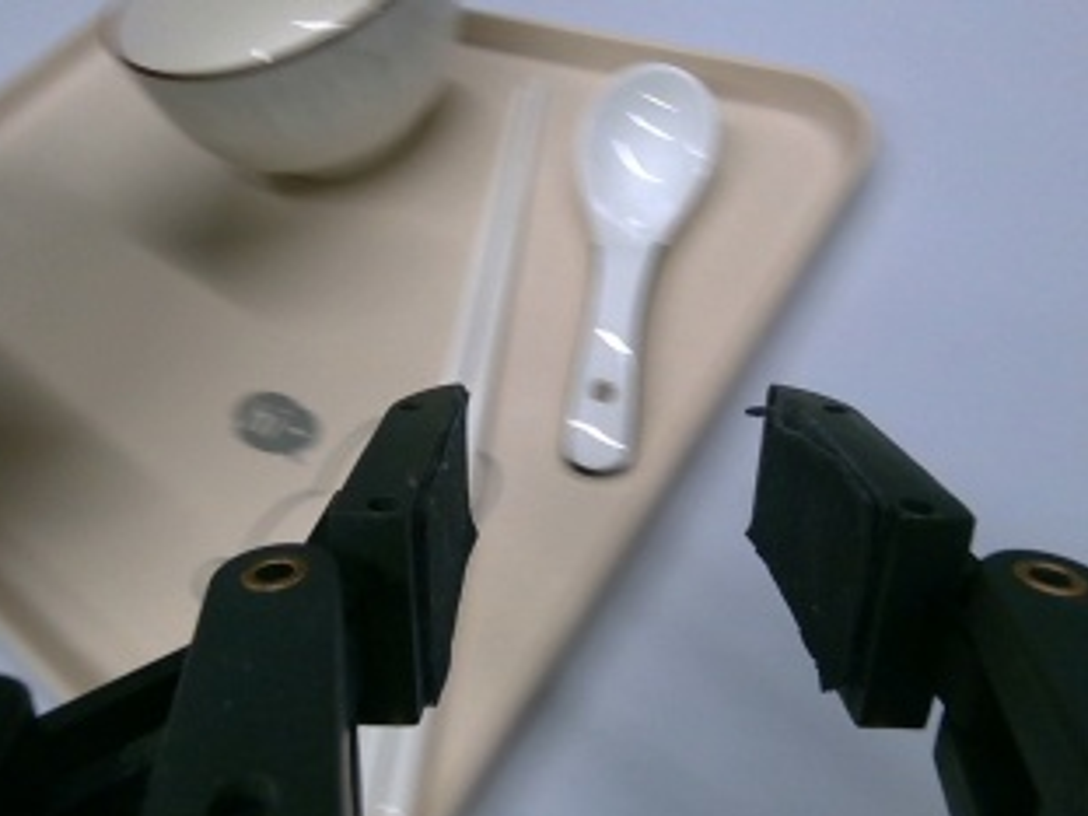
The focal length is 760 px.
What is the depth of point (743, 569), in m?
0.175
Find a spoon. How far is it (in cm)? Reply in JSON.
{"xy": [648, 134], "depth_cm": 23.3}
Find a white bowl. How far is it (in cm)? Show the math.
Location: (299, 82)
Opposite edges: (145, 87), (442, 87)
Size in the image = 442 - 145 = 297 px
Real size ≈ 9.1 cm
Depth = focal length · real size / size in the image = 760 · 9.1 / 297 = 23.3 cm
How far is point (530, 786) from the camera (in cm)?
16.0
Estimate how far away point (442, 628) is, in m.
0.082
